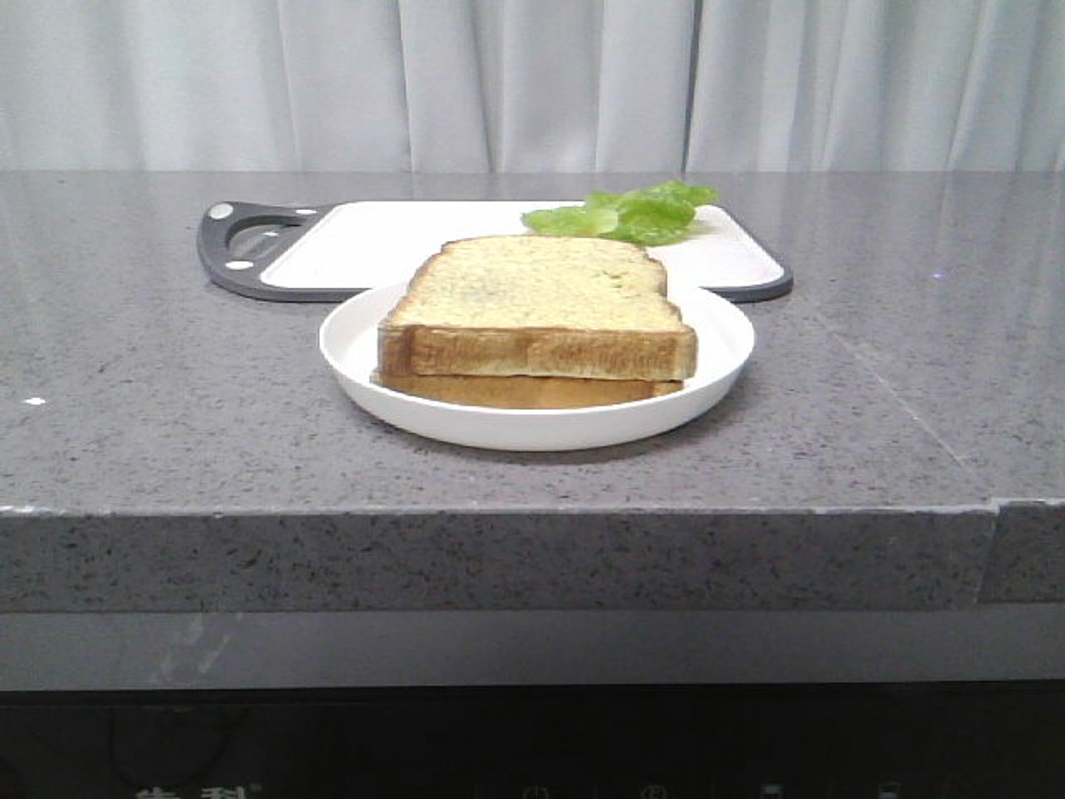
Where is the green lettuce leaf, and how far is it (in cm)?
(648, 215), 54.5 cm
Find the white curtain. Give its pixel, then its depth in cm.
(87, 85), 81.9 cm
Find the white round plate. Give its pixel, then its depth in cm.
(355, 330), 37.8 cm
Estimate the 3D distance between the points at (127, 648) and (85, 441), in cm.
7.7
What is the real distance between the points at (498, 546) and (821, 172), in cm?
72.6
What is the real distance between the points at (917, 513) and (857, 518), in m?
0.019
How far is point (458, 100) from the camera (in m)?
0.812
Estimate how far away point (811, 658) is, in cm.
30.9
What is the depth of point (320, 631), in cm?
30.1
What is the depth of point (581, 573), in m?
0.268
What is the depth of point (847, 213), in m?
0.856
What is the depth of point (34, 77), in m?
0.817
